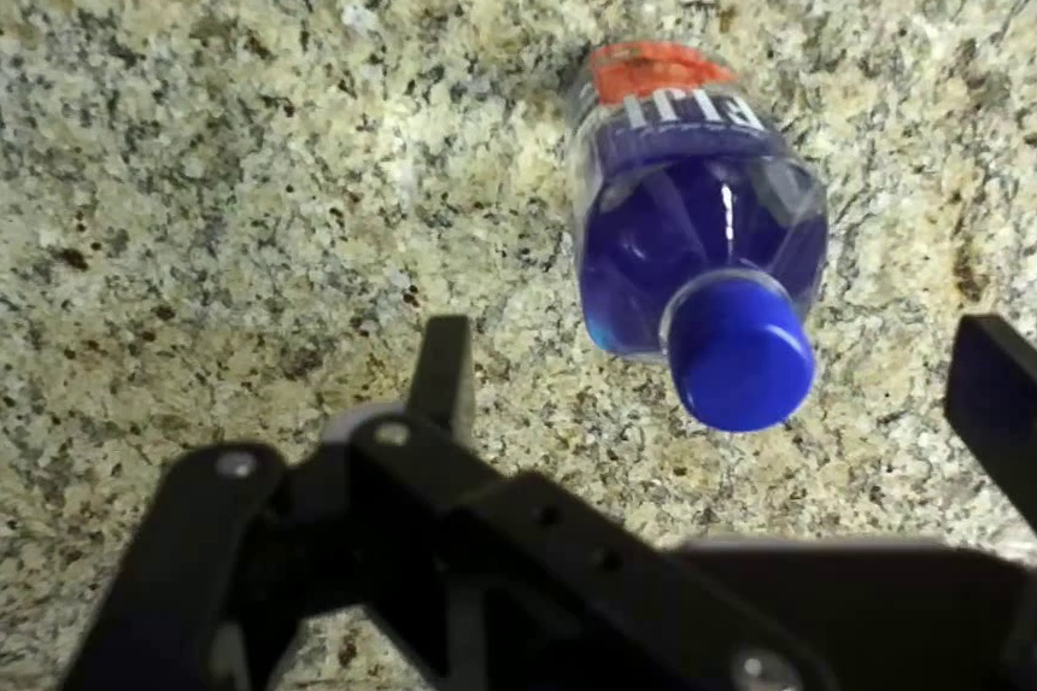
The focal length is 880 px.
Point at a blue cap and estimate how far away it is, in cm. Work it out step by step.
Position in the image: (745, 359)
Endpoints: (708, 277), (766, 427)
Size in the image = sqrt((766 - 708)^2 + (427 - 277)^2) = 161 px
True size ≈ 3.6 cm
Depth = focal length * true size / size in the image = 880 * 3.6 / 161 = 19.7 cm
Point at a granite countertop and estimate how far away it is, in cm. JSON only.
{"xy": [195, 189], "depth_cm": 35.7}
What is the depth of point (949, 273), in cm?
38.2
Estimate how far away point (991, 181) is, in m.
0.36
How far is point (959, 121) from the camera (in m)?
0.35
